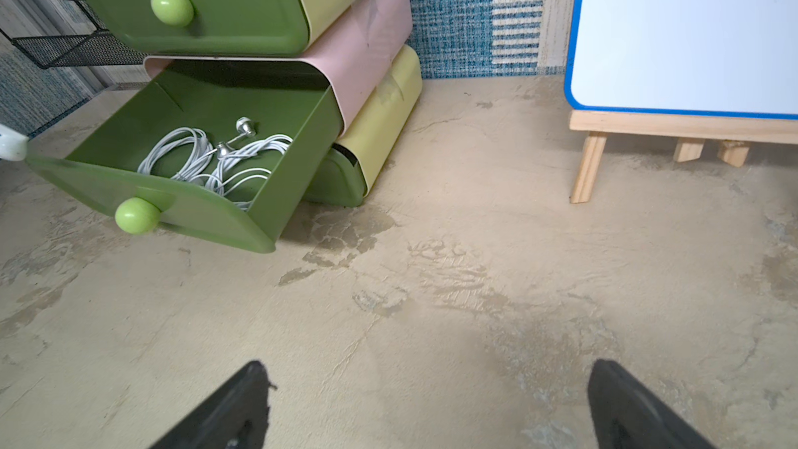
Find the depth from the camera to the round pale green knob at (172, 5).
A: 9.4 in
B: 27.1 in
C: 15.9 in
A: 9.4 in
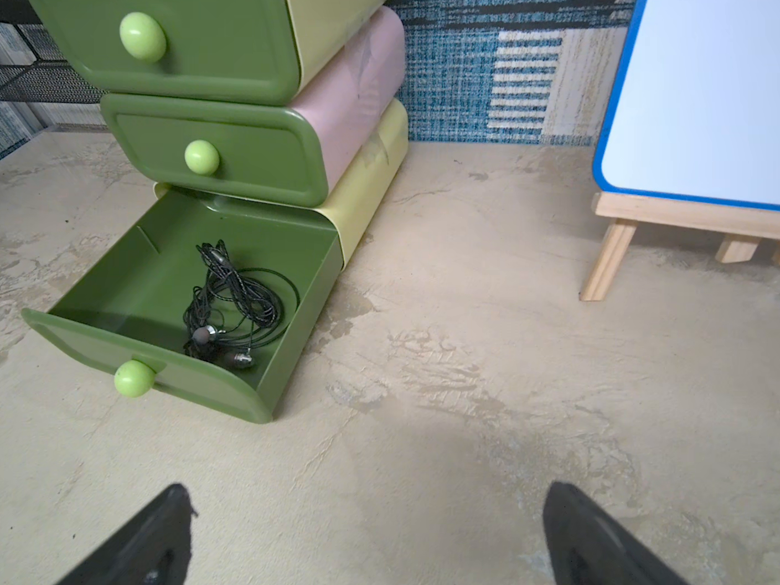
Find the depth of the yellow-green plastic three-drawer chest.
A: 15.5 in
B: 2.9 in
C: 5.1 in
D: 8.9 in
D: 8.9 in
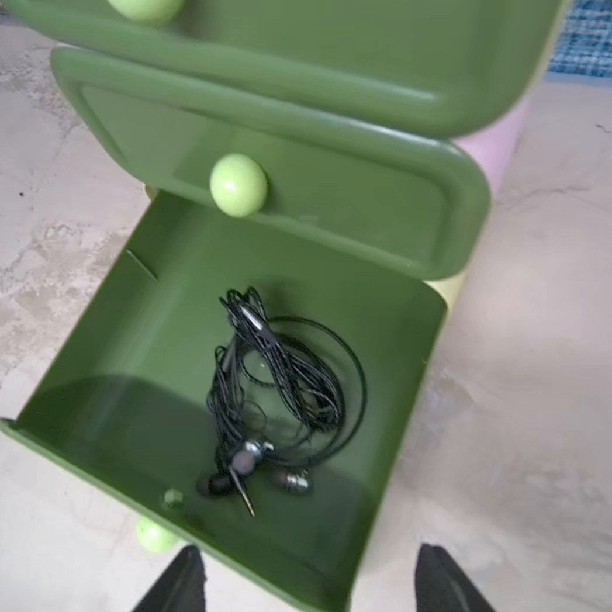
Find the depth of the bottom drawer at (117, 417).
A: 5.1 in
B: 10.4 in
B: 10.4 in
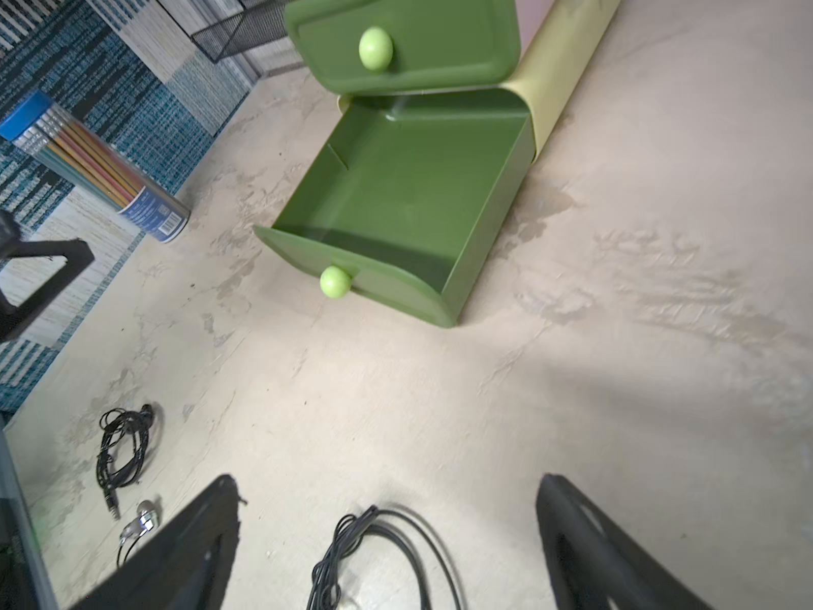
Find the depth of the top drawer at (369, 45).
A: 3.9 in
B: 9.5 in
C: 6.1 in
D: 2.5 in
B: 9.5 in
